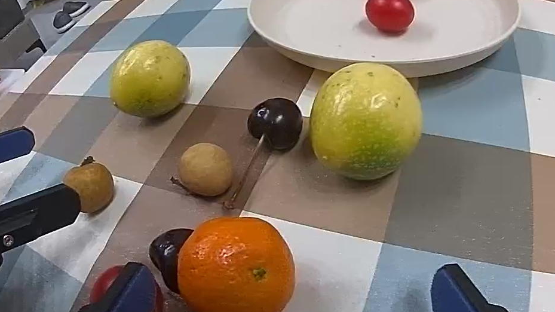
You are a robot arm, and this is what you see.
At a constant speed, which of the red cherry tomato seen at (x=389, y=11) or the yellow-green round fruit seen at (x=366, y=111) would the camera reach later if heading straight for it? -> the red cherry tomato
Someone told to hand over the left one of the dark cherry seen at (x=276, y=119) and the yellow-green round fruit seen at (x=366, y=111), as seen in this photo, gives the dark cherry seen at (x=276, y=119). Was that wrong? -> no
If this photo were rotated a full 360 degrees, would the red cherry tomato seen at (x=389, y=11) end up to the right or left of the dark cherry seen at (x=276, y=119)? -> right
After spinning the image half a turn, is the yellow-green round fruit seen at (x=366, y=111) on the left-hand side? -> yes
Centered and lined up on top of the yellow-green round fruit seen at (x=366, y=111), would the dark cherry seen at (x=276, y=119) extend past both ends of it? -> no
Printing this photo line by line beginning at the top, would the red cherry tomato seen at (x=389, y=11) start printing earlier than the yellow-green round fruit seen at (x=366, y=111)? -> yes
